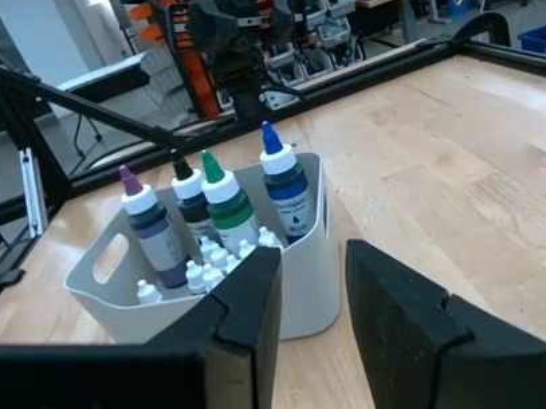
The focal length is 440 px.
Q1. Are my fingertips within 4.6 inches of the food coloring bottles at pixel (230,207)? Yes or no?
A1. No

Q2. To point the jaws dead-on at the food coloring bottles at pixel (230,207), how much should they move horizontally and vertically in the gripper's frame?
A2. Left by 1.7 inches, down by 3.1 inches

